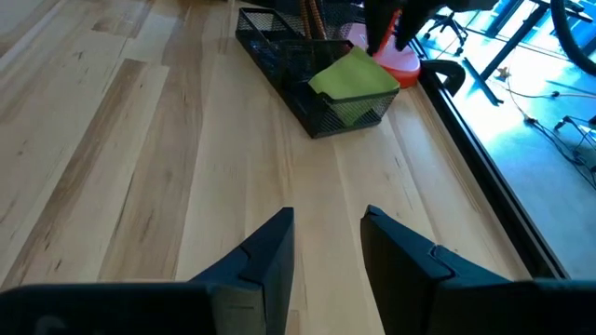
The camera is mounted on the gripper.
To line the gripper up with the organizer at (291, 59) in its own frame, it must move 5.1 centimetres up.
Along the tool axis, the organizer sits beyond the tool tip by 27.9 centimetres.
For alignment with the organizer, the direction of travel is left.
